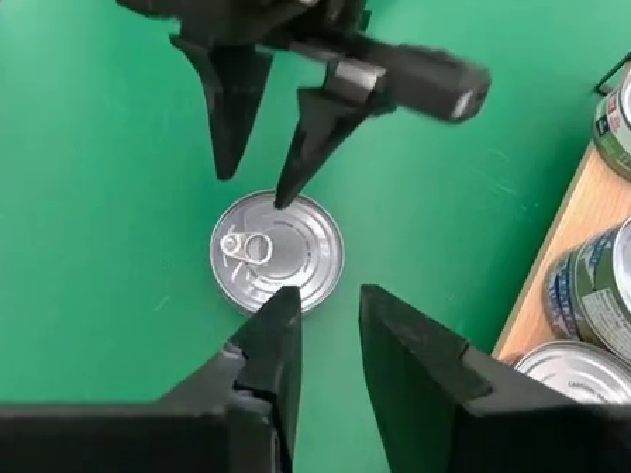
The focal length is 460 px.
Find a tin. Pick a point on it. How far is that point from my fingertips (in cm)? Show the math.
Where the fingertips would meet: at (325, 306), depth ≈ 10.9 cm
Tin: at (278, 251), depth ≈ 28.5 cm
Ahead = object depth - fingertip depth = 28.5 - 10.9 = 17.6 cm
Right of the fingertips ≈ -1.2 cm
Down from the fingertips ≈ -0.5 cm
Total distance = √(ahead² + right² + down²) = √(17.6² + (-1.2)² + (-0.5)²) = 17.6 cm
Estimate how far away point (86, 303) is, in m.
0.305
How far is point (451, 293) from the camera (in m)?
0.327
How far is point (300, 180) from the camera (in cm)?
23.4
